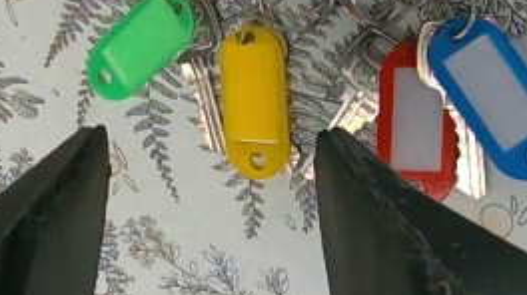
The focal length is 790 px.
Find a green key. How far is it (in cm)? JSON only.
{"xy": [154, 34], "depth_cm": 25.8}
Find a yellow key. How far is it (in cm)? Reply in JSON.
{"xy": [256, 94], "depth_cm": 24.4}
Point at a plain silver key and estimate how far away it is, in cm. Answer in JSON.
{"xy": [198, 60], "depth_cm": 25.7}
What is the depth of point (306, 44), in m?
0.242
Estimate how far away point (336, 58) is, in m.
0.238
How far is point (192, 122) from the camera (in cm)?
26.2
